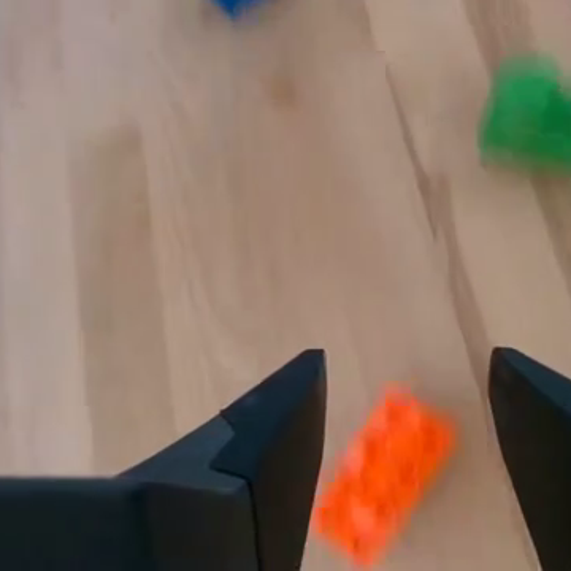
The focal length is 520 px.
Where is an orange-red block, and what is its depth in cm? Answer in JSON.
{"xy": [400, 449], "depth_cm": 19.5}
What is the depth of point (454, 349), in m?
0.222
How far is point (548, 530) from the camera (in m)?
0.082
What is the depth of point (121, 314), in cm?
26.6
